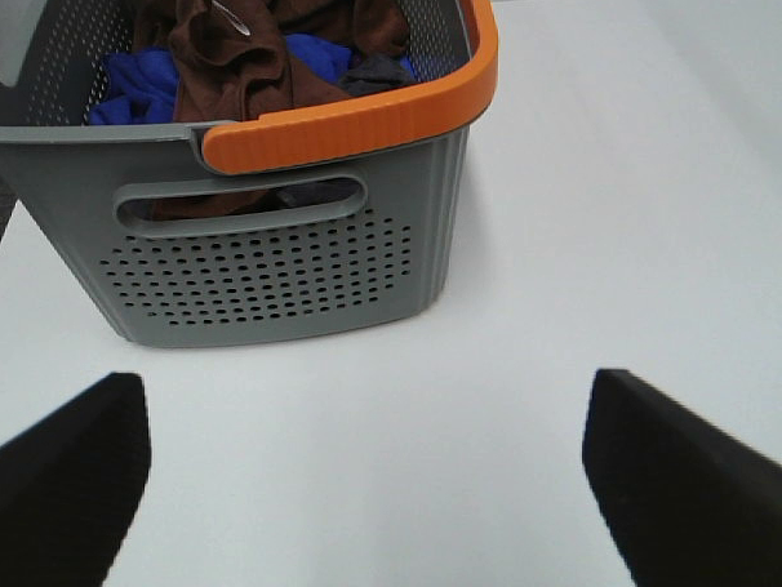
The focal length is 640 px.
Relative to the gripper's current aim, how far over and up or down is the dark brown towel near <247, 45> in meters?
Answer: 0.078 to the left, then 0.047 up
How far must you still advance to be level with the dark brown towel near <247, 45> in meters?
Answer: 0.364
